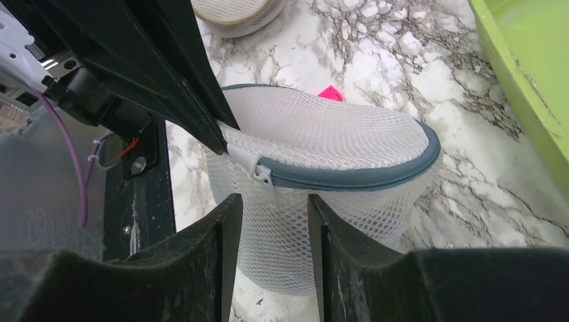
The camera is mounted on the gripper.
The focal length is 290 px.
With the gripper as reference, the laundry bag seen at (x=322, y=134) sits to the right.
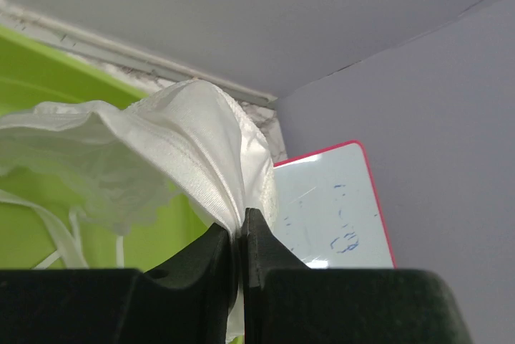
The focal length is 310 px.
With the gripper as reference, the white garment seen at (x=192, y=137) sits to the left.
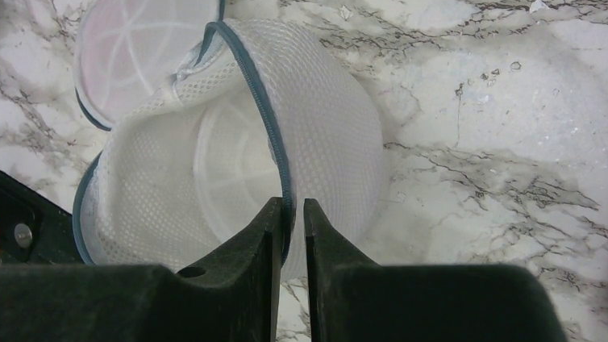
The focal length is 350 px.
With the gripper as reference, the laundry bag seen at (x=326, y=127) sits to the right.
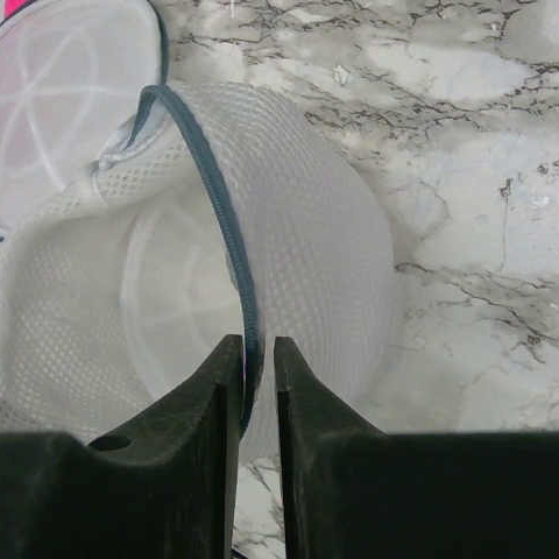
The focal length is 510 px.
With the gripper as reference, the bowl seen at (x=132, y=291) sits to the left.
